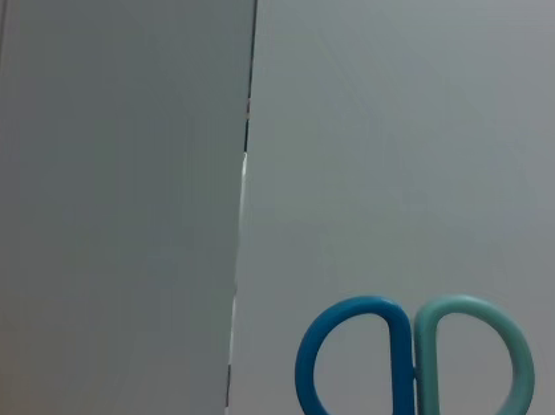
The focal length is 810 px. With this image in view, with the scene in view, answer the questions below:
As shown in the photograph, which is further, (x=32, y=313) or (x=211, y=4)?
(x=211, y=4)

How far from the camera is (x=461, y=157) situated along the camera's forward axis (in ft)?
2.727

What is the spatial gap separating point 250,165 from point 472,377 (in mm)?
315

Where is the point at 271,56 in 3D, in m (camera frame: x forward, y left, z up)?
(0.906, 0.007, 0.171)

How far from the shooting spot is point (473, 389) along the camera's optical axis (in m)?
0.796

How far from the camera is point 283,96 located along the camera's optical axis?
0.895m

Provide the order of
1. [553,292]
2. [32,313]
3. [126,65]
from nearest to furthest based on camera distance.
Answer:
[32,313], [126,65], [553,292]

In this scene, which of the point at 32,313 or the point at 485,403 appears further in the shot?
the point at 485,403

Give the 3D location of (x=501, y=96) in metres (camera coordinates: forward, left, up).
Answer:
(0.830, -0.224, 0.112)

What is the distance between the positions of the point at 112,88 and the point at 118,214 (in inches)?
4.07

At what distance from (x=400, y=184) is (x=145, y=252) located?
288 mm

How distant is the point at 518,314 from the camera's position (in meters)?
0.793

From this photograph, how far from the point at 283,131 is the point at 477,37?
0.222 meters

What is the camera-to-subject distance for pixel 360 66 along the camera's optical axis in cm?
87.4

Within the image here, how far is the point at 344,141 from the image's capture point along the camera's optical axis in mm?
868

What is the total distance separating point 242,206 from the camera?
2.916 ft

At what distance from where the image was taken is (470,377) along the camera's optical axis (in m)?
0.798

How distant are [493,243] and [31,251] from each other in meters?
0.459

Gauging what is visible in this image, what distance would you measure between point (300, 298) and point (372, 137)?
187mm

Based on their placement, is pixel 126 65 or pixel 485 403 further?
pixel 485 403

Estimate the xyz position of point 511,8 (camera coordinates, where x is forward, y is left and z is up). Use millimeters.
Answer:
(841, -237, 203)

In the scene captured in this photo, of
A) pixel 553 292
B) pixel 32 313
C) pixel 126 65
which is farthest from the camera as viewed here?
pixel 553 292

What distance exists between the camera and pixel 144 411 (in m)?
0.701
